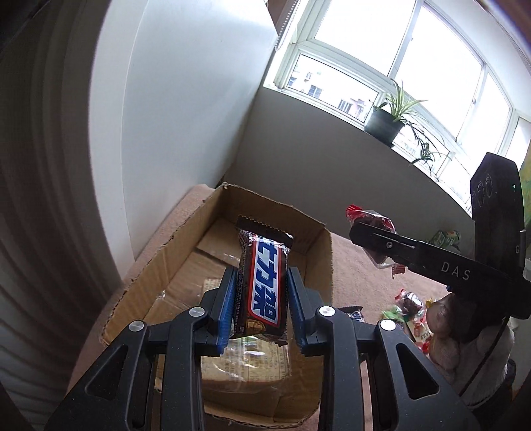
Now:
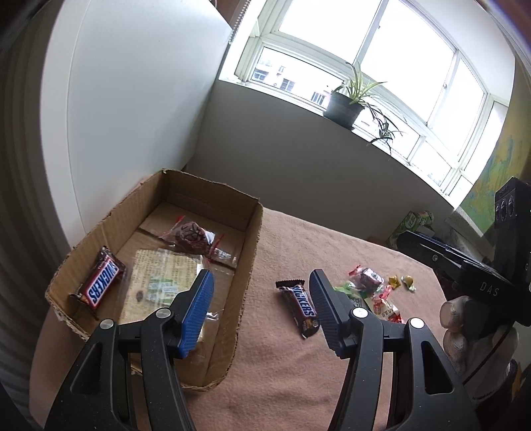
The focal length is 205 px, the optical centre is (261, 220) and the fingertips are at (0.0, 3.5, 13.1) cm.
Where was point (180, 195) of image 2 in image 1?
[241, 212]
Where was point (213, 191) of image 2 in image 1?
[278, 212]
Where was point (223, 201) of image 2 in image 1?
[287, 223]
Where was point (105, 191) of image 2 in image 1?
[153, 208]
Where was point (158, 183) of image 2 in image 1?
[218, 199]
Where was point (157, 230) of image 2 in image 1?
[217, 251]
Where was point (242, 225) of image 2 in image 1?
[304, 248]
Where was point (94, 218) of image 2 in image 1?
[140, 237]
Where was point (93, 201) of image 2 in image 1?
[142, 219]
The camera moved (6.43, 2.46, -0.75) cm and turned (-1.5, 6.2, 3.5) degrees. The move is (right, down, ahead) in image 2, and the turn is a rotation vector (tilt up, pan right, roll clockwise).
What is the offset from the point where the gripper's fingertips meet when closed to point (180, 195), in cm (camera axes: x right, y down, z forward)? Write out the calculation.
In image 1: (241, 212)
Lens distortion: too large to triangulate
Depth by eye ≈ 30.8 cm
Right of the camera ≈ -13.0 cm
Down from the camera ≈ -4.0 cm
Offset = (right, down, depth) − fingertips = (-13.0, -4.0, 30.8) − (0.0, 3.5, 13.1) = (-13.0, -7.5, 17.7) cm
Between the fingers? no
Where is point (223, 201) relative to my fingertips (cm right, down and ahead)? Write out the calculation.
In image 1: (287, 223)
Lens distortion: small
With the camera's turn undone = (287, 223) rotated by (1.5, -6.2, -3.5) degrees = (265, 217)
Disparity in x = 265 − 223 = 42 px
Pixels from centre = 265 − 261 = 4 px
Depth = (focal length × move right − pixels from centre × move ahead) / disparity = (205 × 6.43 − 4 × (-0.75)) / 42 = (1318.15 − (-3)) / 42 = 1321.15 / 42 = 31.5 cm
Right of the camera = (x − centre x) × depth / focal length = (223 − 261) × 31.5 / 205 = -5.8 cm
Down from the camera = (y − centre y) × depth / focal length = (201 − 220) × 31.5 / 205 = -2.9 cm
Offset = (right, down, depth) − fingertips = (-5.8, -2.9, 31.5) − (0.0, 3.5, 13.1) = (-5.8, -6.4, 18.4) cm
Between the fingers? no
